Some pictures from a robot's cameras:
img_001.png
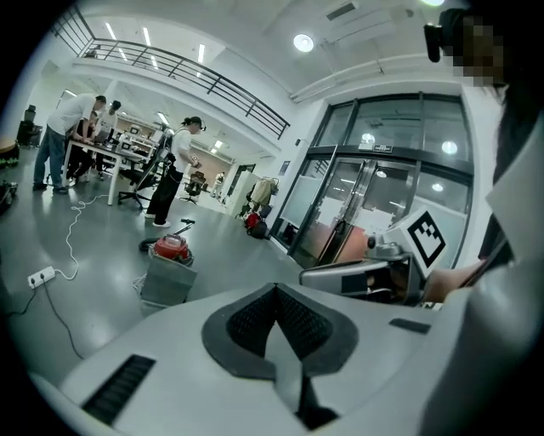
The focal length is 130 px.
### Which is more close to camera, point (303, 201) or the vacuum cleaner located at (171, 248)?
The vacuum cleaner located at (171, 248).

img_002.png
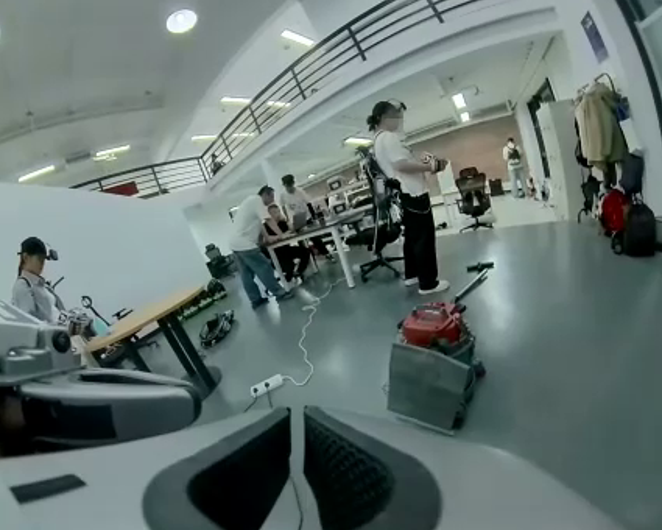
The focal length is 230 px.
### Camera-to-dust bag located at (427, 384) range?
0.77 metres.

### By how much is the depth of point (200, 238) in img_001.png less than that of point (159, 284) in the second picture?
1.68 metres.

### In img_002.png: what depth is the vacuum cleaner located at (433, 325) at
0.86 metres.

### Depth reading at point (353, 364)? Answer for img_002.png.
1.46 metres.

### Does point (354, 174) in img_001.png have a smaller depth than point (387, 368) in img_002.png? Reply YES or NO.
NO.

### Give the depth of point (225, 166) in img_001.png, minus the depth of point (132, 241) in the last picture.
4.38 metres.

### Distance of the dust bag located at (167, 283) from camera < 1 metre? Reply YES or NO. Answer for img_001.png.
YES.

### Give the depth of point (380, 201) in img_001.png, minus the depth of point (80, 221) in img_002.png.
-0.64 metres.

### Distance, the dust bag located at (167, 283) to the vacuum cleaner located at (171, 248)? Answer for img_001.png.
0.22 metres.

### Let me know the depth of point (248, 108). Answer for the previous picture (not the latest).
3.21 metres.

